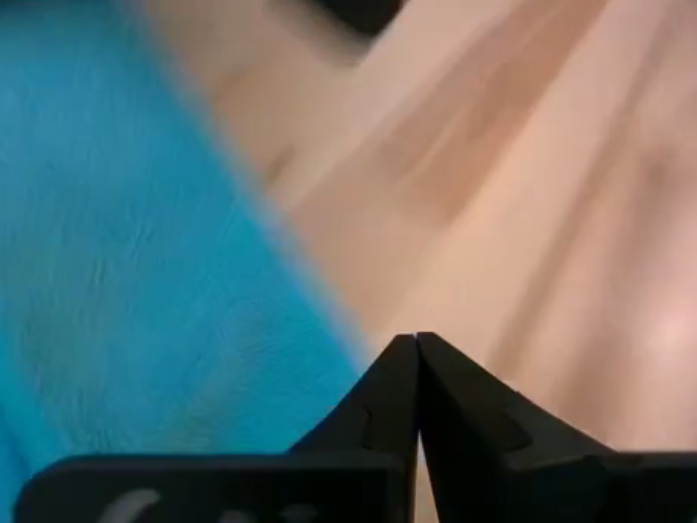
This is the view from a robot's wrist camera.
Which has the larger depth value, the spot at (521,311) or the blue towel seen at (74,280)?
The spot at (521,311)
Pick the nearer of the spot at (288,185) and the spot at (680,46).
The spot at (288,185)
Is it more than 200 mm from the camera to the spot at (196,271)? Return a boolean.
False
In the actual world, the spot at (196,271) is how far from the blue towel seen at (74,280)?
27 mm
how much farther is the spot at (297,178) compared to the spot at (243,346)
31 mm
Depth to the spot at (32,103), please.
129 mm
